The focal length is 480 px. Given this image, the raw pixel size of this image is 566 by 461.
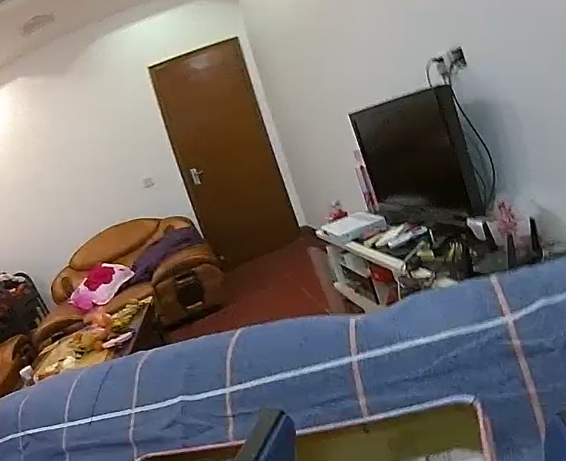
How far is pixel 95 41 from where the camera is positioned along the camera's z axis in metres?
4.074

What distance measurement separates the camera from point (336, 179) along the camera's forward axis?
126.41 inches

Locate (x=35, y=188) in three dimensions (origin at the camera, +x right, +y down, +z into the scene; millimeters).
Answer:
(-2359, -457, 4017)

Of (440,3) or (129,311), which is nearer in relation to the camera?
(440,3)

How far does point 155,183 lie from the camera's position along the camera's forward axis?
14.061 feet

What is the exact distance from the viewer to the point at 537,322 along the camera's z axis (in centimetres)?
21.7

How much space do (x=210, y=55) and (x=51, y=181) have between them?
1861 millimetres

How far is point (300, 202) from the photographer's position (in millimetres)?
4478

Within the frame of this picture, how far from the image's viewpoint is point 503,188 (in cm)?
145.4

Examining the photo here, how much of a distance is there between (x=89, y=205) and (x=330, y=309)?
263.7 cm

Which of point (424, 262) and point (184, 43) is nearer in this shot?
point (424, 262)

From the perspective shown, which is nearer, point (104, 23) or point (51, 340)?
point (51, 340)

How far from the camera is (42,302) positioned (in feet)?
12.857

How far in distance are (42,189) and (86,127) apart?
678 millimetres

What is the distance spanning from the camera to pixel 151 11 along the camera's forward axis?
4171 millimetres

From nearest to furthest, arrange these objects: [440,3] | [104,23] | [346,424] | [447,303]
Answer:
[346,424]
[447,303]
[440,3]
[104,23]

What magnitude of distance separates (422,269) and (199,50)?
367.1cm

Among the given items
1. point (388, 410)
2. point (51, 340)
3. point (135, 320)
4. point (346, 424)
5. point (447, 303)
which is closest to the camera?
point (346, 424)

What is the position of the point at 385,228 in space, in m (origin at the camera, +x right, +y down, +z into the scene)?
(0.441, -0.008, 2.005)

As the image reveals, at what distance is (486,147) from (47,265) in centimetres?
394.8

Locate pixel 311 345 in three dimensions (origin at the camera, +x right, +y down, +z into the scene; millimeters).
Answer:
(16, 69, 281)

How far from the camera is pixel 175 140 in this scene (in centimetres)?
432.6

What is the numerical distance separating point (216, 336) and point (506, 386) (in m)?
0.207
